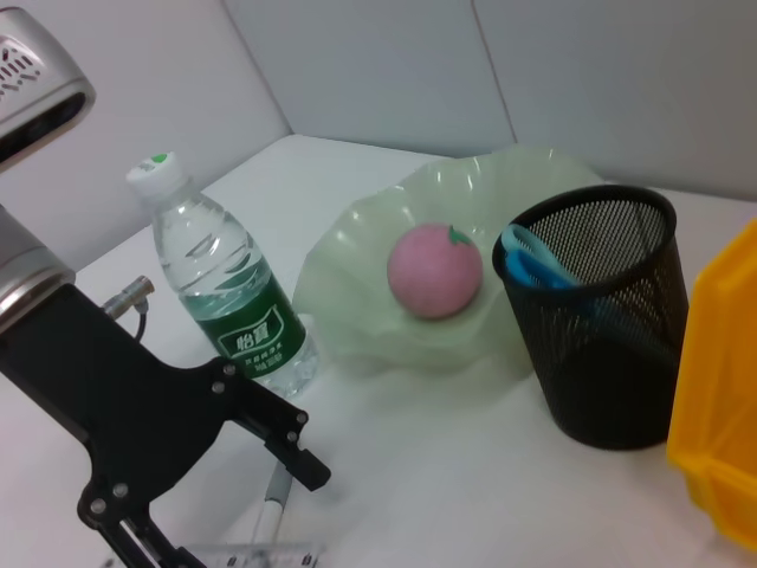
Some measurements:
<question>Could you tell me how far apart the bottle at column 226, row 285 and the pink peach at column 434, row 270 really are?
1) 131 millimetres 2) 65 millimetres</question>
<answer>1) 131 millimetres</answer>
<question>100 millimetres wide hole, the bottle at column 226, row 285 pass or not
1) No 2) Yes</question>
<answer>2) Yes</answer>
<question>In the real world, how wide is the pink peach at column 434, row 270?
1) 63 millimetres 2) 96 millimetres</question>
<answer>1) 63 millimetres</answer>
<question>Which sits further from the lens, the pale green fruit plate at column 356, row 237 or the bottle at column 226, row 285?
1) the bottle 2) the pale green fruit plate</question>
<answer>2) the pale green fruit plate</answer>
<question>What length does the bottle at column 226, row 285 have?
1) 179 millimetres 2) 362 millimetres 3) 735 millimetres 4) 1490 millimetres</question>
<answer>1) 179 millimetres</answer>
